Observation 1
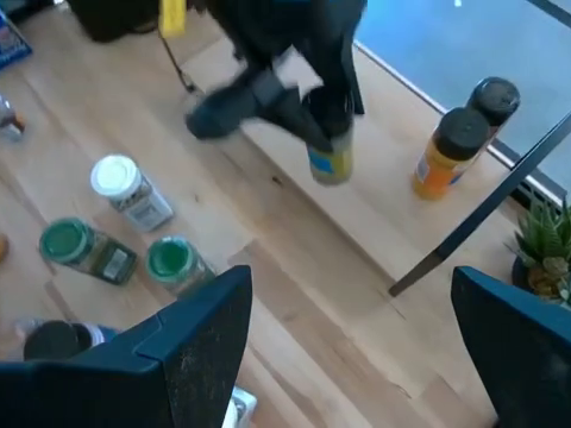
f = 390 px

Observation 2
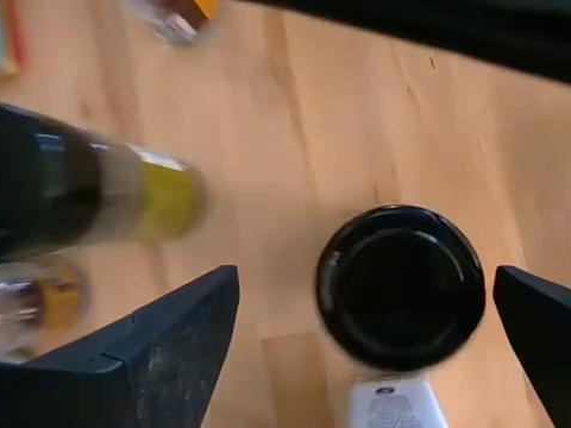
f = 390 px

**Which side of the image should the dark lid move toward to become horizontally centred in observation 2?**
Left

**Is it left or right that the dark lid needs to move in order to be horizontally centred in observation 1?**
Right

